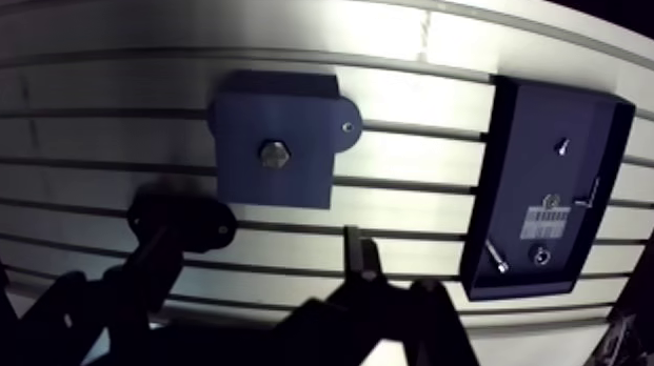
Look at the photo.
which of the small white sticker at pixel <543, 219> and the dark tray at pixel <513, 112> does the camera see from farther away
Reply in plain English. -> Out of the small white sticker at pixel <543, 219> and the dark tray at pixel <513, 112>, the one further from the camera is the small white sticker.
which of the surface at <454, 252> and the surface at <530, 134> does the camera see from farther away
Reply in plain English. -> Out of the surface at <454, 252> and the surface at <530, 134>, the one further from the camera is the surface at <454, 252>.
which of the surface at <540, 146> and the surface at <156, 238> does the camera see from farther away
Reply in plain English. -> Out of the surface at <540, 146> and the surface at <156, 238>, the one further from the camera is the surface at <540, 146>.
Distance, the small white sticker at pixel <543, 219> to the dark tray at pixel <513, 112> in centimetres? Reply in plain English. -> The direct distance between the small white sticker at pixel <543, 219> and the dark tray at pixel <513, 112> works out to 13.2 centimetres.
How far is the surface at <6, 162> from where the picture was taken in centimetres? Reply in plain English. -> The camera sees the surface at <6, 162> at a depth of 32.3 centimetres.
